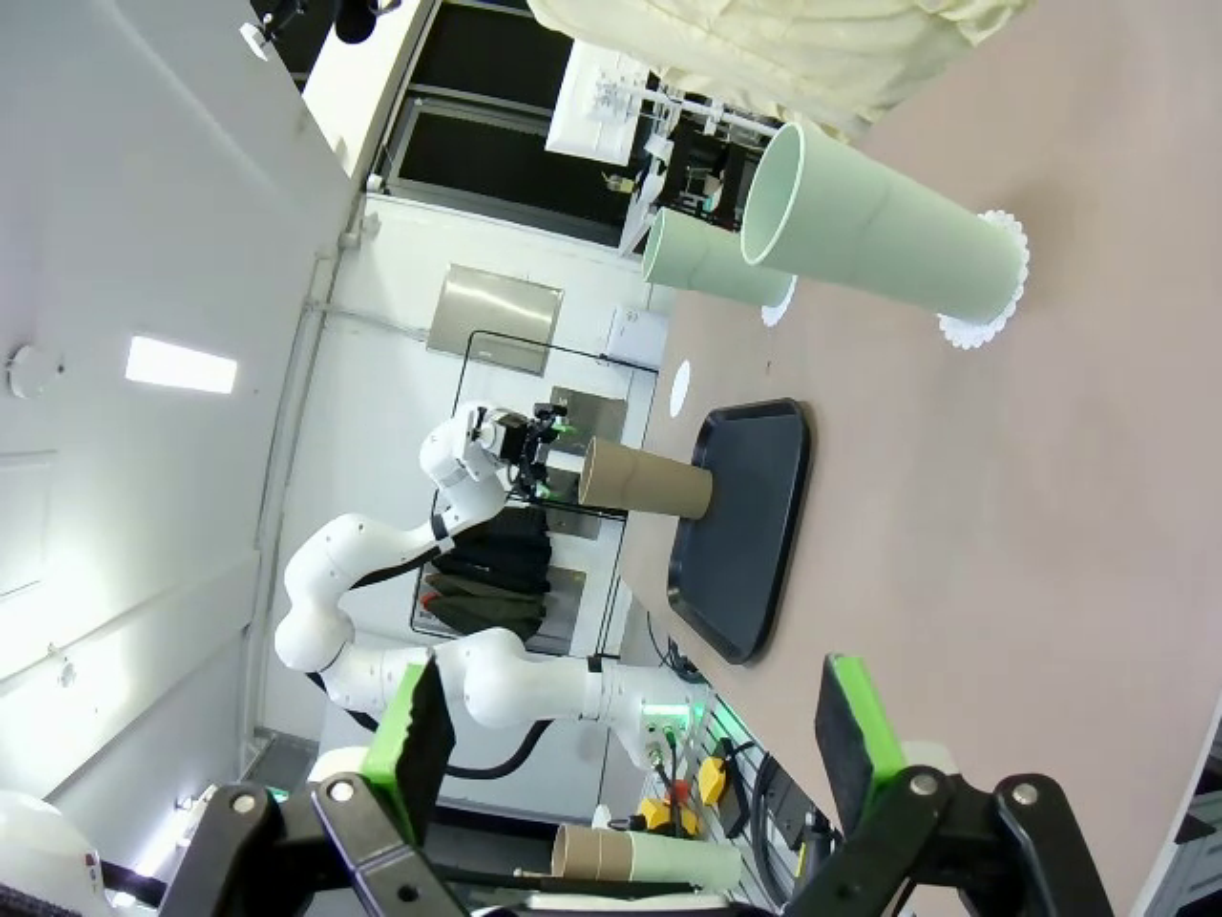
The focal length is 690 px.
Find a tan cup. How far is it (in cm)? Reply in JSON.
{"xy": [621, 478], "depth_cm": 83.0}
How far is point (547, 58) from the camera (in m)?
4.304
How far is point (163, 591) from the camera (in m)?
2.706
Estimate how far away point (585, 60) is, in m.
2.949
